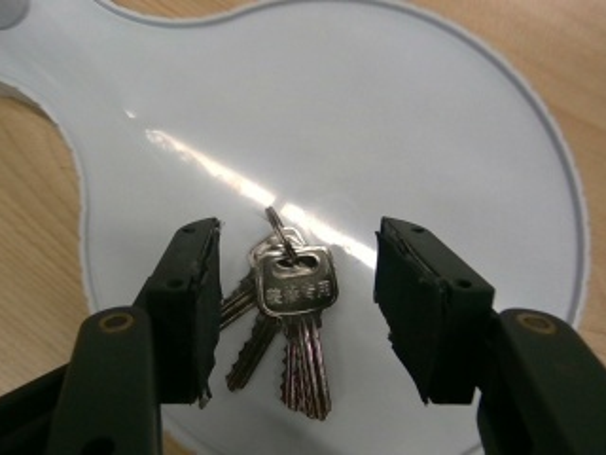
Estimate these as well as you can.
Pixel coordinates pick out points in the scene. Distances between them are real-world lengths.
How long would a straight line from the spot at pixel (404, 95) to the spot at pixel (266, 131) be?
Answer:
5.1 cm
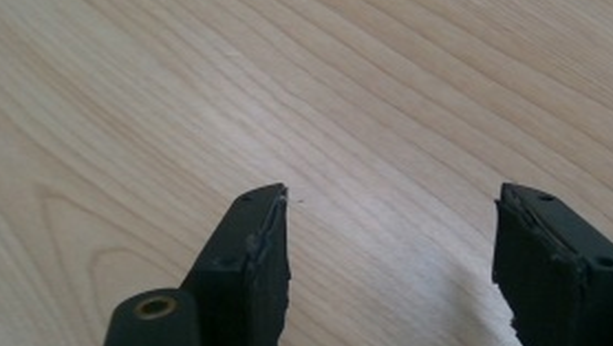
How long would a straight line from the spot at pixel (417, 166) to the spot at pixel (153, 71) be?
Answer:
9.6 cm
